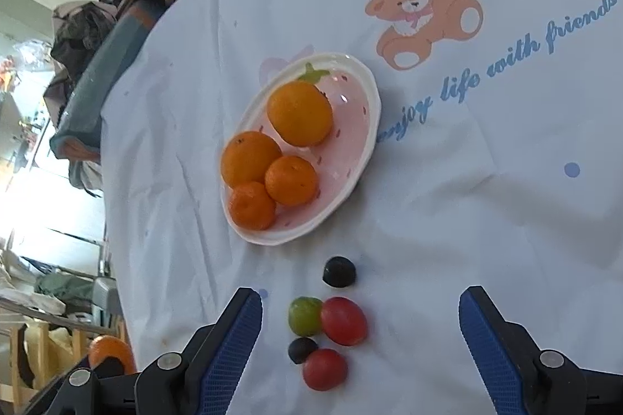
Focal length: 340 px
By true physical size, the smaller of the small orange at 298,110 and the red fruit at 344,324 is the red fruit.
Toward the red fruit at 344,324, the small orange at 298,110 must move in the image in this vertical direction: down.
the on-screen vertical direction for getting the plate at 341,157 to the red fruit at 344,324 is down
